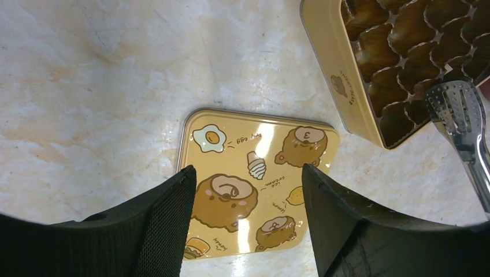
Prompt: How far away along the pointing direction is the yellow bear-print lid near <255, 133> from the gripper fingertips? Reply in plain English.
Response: The approach depth from the fingertips to the yellow bear-print lid near <255, 133> is about 9.1 centimeters.

